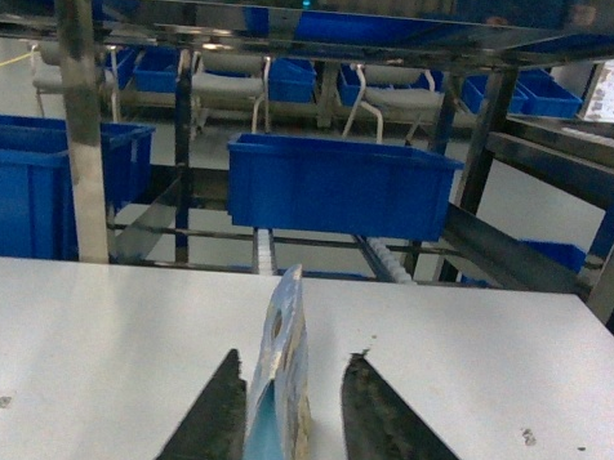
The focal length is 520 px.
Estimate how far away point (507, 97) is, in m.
1.16
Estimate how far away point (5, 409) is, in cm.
44.6
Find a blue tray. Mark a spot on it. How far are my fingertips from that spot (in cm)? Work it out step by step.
Where the fingertips would meet: at (294, 364), depth ≈ 10.1 cm
Blue tray: at (292, 183), depth ≈ 104.6 cm
Forward = object depth - fingertip depth = 104.6 - 10.1 = 94.5 cm
Right of the fingertips ≈ 7.8 cm
Down from the fingertips ≈ -15.3 cm
Total distance = √(forward² + right² + down²) = √(94.5² + 7.8² + (-15.3)²) = 96.0 cm
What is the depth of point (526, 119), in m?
1.16
